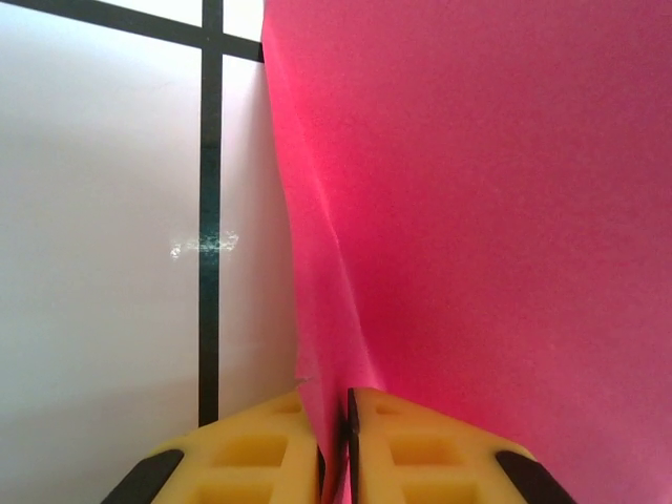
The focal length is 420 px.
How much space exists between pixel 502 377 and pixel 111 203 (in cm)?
9.0

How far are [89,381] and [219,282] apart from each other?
0.028 metres

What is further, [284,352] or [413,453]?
[284,352]

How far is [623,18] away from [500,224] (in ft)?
0.144

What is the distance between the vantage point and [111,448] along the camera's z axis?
0.076 metres

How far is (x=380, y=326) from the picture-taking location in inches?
3.71

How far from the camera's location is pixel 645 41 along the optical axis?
0.256ft

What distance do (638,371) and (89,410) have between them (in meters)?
0.116

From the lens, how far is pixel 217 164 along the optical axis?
0.081 m

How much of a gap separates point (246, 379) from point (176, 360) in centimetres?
1.5

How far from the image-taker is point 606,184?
86mm

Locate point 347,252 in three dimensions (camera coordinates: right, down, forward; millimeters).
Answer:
(3, 0, 92)

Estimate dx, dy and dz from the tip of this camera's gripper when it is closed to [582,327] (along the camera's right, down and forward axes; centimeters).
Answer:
(5.5, -1.8, 0.0)

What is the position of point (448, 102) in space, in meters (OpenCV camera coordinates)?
(0.024, -0.031, 0.085)

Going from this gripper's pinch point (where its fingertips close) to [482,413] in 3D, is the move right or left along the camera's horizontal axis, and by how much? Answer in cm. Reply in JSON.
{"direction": "right", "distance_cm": 3.4}

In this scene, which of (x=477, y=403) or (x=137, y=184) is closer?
(x=137, y=184)

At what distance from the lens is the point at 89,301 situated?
7.2cm

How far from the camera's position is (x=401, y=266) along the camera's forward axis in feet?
0.301

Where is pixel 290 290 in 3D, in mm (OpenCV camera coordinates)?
(-10, 8, 91)

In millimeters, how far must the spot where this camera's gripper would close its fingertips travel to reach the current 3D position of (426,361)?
22

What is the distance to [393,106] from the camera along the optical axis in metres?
0.086

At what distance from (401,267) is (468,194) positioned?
0.021 metres

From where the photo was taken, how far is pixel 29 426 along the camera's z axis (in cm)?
6.9

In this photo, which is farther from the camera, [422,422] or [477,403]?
[477,403]
